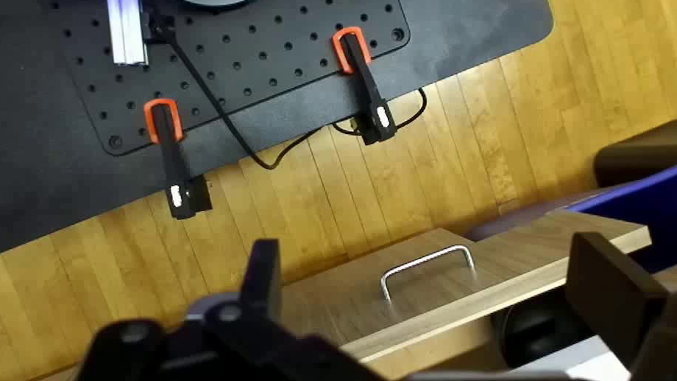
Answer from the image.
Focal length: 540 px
| farther-by the pulled-out wooden drawer at x=363, y=303 vs point x=490, y=21 (cm) | 9 |
| closest between point x=551, y=102 and point x=309, y=368 | point x=309, y=368 |
| distance point x=606, y=210 to the pulled-out wooden drawer at x=363, y=303 (cm) | 54 |
| point x=8, y=360 depth (cm) | 123 |
| camera range to point x=420, y=163 (cm) | 134 |
| estimated depth of point x=494, y=94 (cm) | 135 |
| point x=606, y=210 depth estimate (cm) | 93 |
| estimated 3D distance, point x=494, y=94 to point x=490, y=21 (cm) | 86 |
